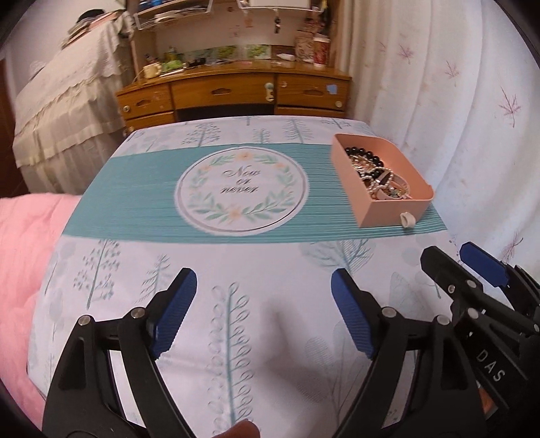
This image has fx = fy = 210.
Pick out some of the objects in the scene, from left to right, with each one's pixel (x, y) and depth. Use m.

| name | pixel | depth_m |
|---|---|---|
| beige mug | [151, 70] | 0.808 |
| wooden desk | [282, 87] | 0.810 |
| red paper cup | [321, 44] | 0.786 |
| black bead bracelet | [369, 155] | 0.337 |

